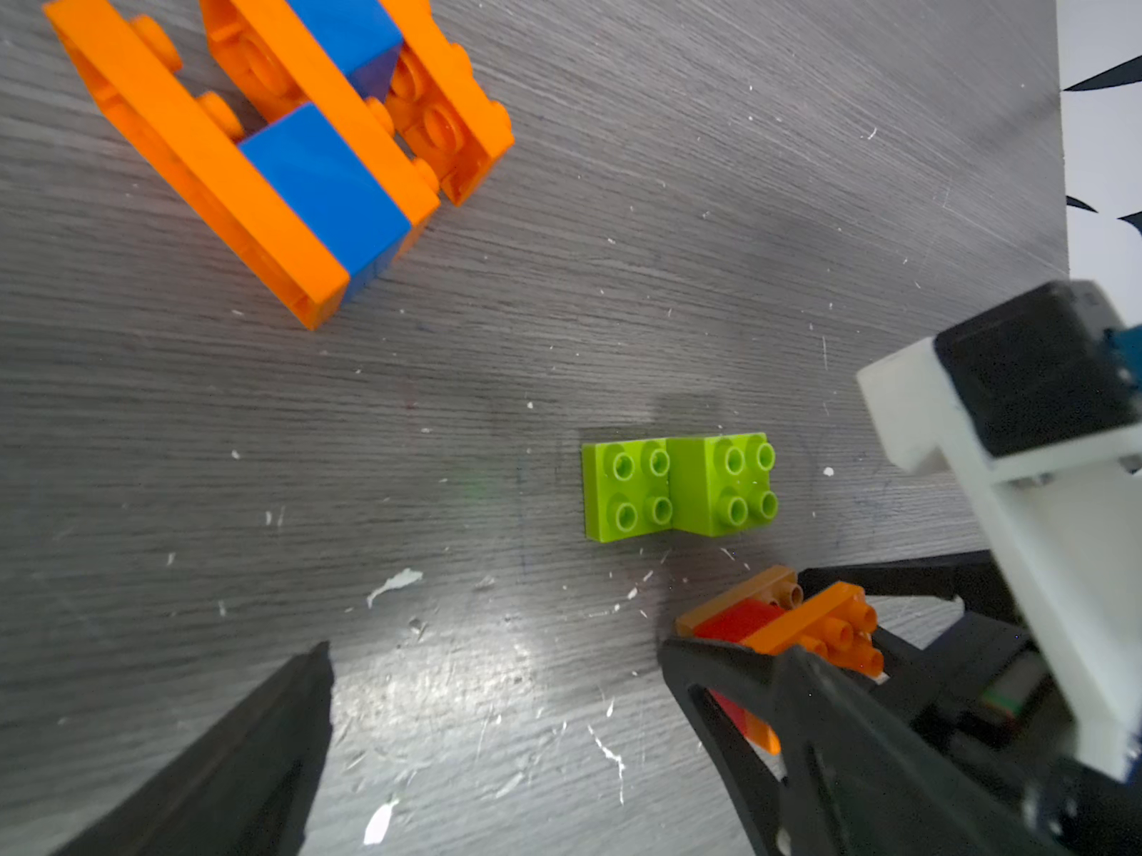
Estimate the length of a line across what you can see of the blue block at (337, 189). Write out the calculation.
True size ≈ 1.8 cm
Opposite edges: (300, 217), (366, 169)
Size in pixels = sqrt((366 - 300)^2 + (217 - 169)^2) = 82 px
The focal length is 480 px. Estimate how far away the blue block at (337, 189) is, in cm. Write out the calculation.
Depth = focal length * true size / size in pixels = 480 * 1.8 / 82 = 10.5 cm
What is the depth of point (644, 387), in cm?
18.8
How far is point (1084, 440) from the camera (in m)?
0.096
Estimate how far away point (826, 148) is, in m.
0.258
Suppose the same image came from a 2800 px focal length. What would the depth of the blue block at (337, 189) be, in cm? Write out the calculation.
Depth = focal length * true size / size in pixels = 2800 * 1.8 / 82 = 61.5 cm
